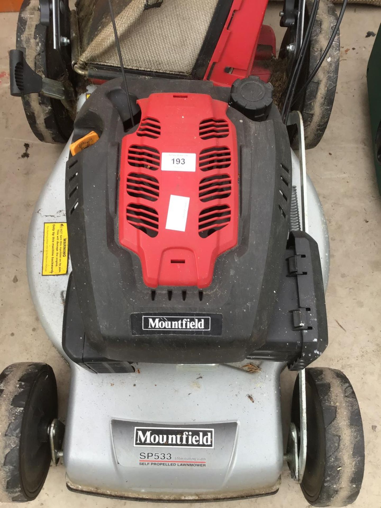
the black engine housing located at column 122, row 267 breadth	26.9 centimeters
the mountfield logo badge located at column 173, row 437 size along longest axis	11.4 centimeters
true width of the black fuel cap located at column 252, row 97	6.4 centimeters
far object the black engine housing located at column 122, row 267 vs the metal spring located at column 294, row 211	the metal spring
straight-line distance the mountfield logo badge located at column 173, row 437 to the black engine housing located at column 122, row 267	29.7 centimeters
